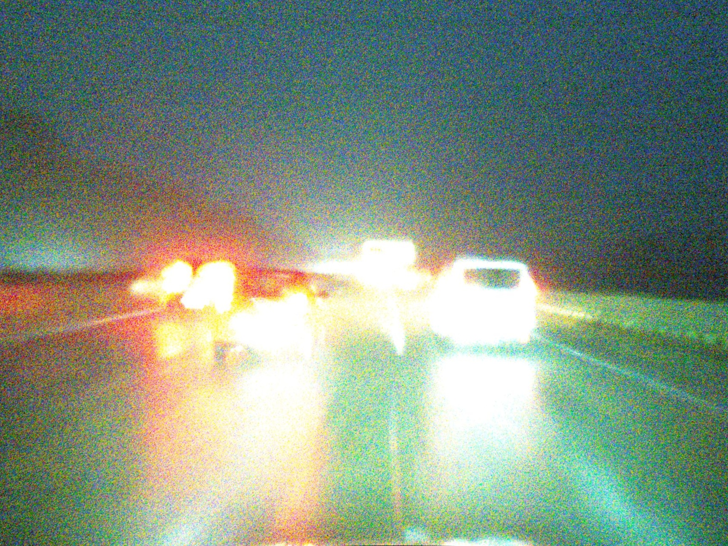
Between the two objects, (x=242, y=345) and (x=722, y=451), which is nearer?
(x=722, y=451)

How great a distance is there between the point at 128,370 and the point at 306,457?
18.6ft

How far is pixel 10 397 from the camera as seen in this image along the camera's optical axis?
869 centimetres

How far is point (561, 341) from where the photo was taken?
13066mm

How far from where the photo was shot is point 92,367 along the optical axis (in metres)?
11.2

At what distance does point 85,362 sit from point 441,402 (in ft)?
20.2

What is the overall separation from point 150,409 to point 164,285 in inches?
449

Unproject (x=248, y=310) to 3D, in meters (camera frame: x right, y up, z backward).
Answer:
(-1.66, -0.51, -10.62)

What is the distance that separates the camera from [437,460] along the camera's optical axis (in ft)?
20.2

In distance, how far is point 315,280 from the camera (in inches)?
422

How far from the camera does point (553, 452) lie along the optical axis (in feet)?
21.3

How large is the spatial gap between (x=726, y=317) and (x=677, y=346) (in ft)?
7.46

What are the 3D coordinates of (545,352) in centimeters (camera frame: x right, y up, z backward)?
(329, -137, -1322)

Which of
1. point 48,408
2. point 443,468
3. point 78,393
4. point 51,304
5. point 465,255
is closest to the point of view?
point 443,468

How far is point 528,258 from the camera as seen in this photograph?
13.3 metres

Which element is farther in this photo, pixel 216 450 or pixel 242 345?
pixel 242 345

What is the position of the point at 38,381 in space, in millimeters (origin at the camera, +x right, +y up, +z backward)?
(-4250, -1355, -9785)

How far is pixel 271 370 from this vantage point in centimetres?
1059

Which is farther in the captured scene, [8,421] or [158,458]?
[8,421]

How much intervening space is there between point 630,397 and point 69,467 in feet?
22.8

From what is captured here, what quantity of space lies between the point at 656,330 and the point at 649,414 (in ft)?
42.4

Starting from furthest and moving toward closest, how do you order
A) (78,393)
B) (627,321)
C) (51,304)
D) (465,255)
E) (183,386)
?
(627,321)
(51,304)
(465,255)
(183,386)
(78,393)

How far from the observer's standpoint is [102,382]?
9682 millimetres
